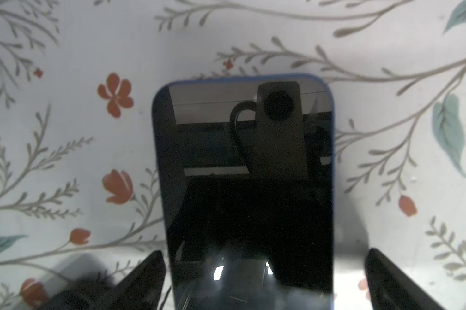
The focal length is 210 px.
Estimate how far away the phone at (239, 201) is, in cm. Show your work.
True span: about 7.6 cm
Edge pixels: (162, 201), (332, 201)
Span in pixels = 332 - 162 = 170 px
Distance = focal length * true span / span in pixels = 210 * 7.6 / 170 = 9.4 cm
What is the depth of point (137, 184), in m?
0.098
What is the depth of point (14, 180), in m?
0.102
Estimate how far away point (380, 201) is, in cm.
9.2
